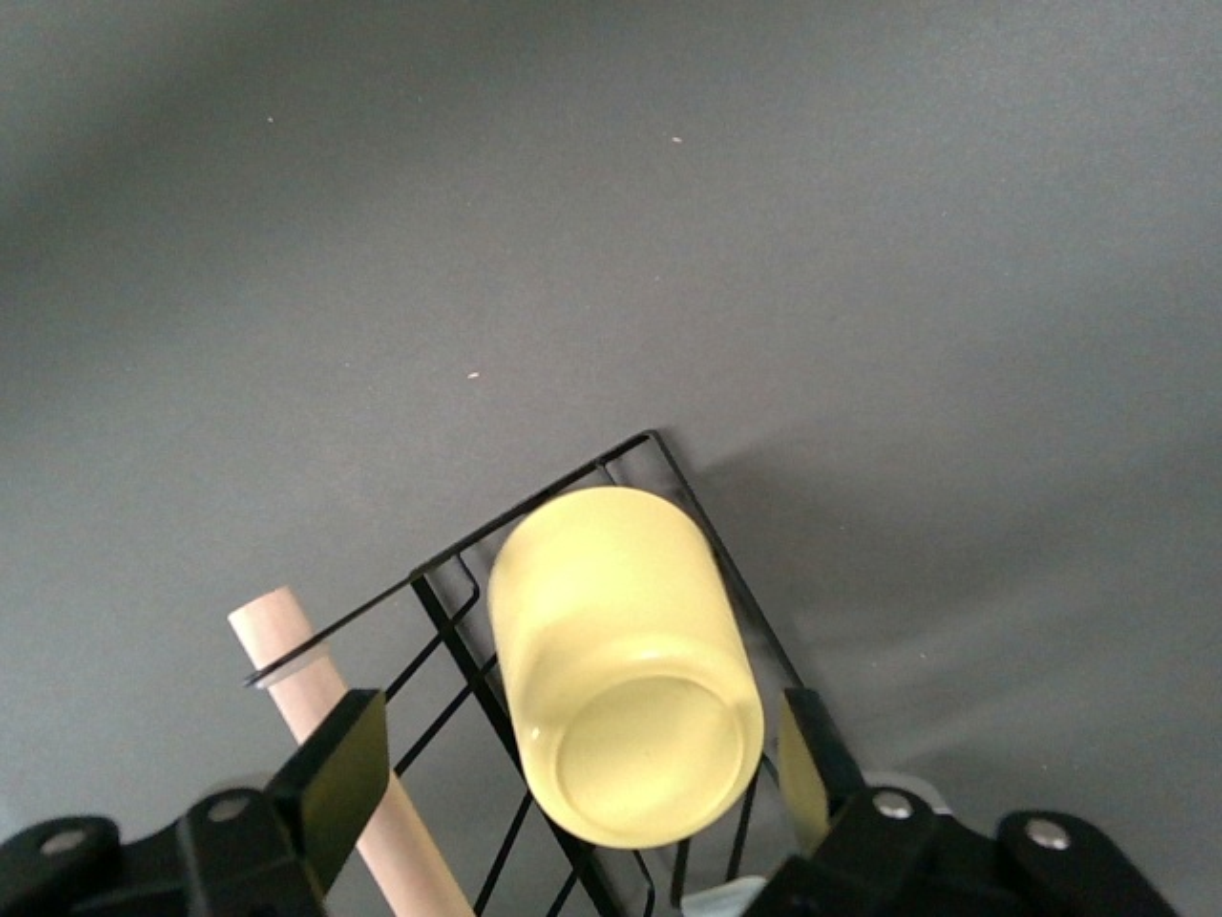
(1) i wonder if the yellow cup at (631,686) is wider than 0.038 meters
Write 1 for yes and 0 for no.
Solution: 1
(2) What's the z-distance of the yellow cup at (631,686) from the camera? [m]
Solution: 0.169 meters
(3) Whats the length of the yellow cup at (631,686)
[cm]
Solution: 10.3 centimeters
